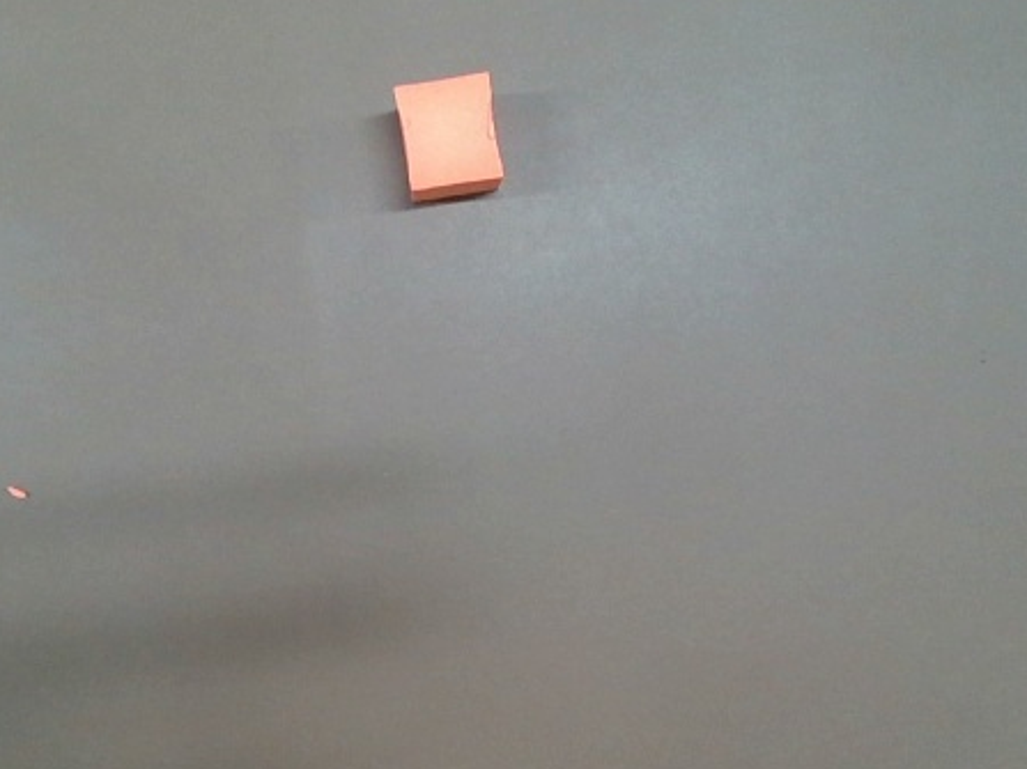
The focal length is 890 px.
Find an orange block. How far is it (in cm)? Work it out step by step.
Position in the image: (449, 136)
Opposite edges: (441, 79), (458, 198)
Apparent span = √((458 - 441)² + (198 - 79)²) = 120 px
Real span ≈ 7.1 cm
Distance = focal length · real span / apparent span = 890 · 7.1 / 120 = 52.7 cm
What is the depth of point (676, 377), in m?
0.634
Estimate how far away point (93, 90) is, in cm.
59.6
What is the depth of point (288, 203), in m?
0.612
